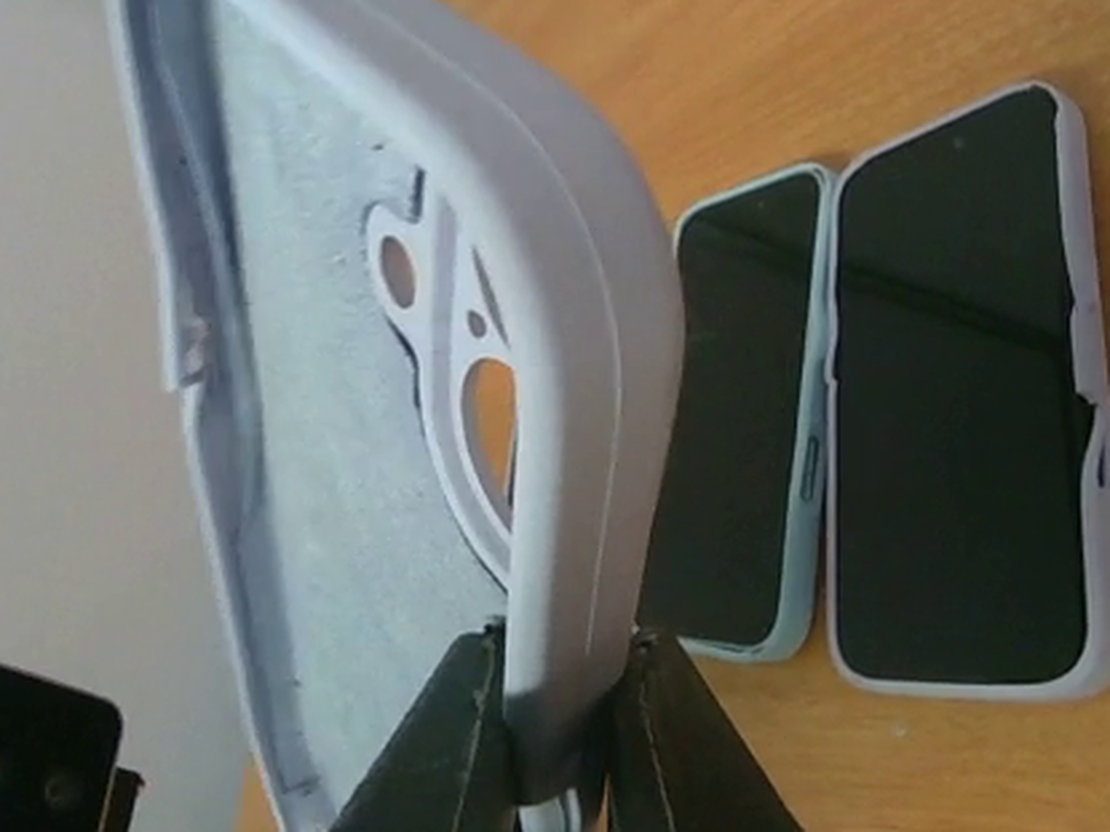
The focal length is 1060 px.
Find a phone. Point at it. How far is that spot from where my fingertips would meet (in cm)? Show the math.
Where the fingertips would meet: at (563, 688), depth ≈ 9.5 cm
Phone: at (734, 552), depth ≈ 30.8 cm
Ahead = object depth - fingertip depth = 30.8 - 9.5 = 21.3 cm
Right of the fingertips ≈ 5.1 cm
Down from the fingertips ≈ 3.5 cm
Straight-line distance = sqrt(ahead^2 + right^2 + down^2) = sqrt(21.3^2 + 5.1^2 + 3.5^2) = 22.2 cm
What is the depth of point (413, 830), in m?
0.060
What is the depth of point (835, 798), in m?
0.267
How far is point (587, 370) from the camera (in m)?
0.067
